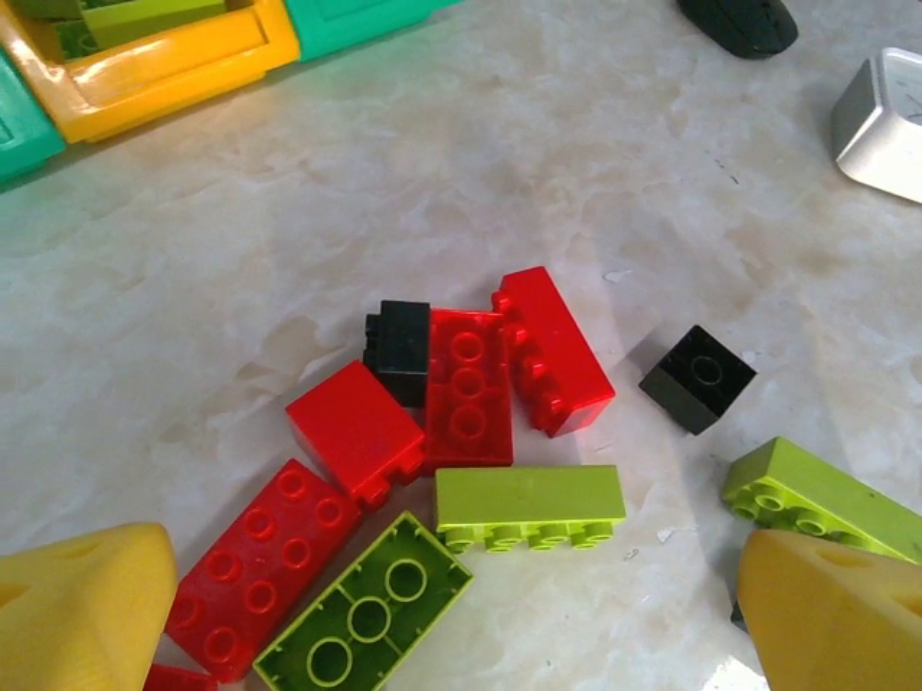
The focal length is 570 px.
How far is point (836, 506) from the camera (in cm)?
19.9
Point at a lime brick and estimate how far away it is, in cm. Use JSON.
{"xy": [497, 507], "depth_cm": 18.5}
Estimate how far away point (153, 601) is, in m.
0.089
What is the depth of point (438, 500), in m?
0.184
